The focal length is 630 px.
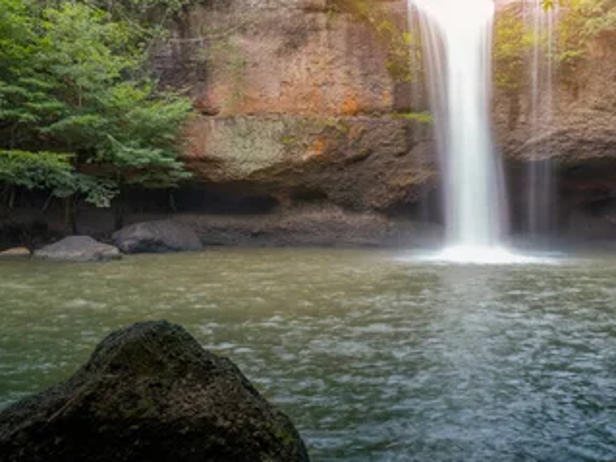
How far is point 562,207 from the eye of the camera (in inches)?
820

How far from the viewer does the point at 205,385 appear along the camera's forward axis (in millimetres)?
3141

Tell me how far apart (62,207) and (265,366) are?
15.6 m

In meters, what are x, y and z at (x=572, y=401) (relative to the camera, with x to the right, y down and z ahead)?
(1.97, 1.26, 4.64)

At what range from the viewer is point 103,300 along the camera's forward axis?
9.03 meters

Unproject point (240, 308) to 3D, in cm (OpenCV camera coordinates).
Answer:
(-86, 100, 847)

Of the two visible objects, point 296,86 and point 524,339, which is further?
point 296,86

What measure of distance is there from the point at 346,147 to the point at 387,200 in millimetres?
2169

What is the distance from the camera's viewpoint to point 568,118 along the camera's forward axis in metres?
17.5

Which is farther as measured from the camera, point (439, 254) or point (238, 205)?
point (238, 205)

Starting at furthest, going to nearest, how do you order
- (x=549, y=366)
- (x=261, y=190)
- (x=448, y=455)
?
(x=261, y=190) → (x=549, y=366) → (x=448, y=455)

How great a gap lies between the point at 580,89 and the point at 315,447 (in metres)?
16.3

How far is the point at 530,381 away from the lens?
5121 mm

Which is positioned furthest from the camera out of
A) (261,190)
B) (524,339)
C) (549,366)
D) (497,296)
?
(261,190)

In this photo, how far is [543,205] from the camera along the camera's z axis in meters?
20.4

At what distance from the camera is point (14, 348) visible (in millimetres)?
6352

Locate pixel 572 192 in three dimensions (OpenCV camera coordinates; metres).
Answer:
(8.77, -1.27, 20.29)

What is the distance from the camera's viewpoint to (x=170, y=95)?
716 inches

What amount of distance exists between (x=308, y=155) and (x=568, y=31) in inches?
324

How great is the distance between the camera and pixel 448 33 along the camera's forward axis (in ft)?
59.4

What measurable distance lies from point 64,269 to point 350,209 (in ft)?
30.6

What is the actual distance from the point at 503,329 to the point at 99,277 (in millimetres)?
7361

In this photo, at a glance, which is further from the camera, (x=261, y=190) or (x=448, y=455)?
(x=261, y=190)
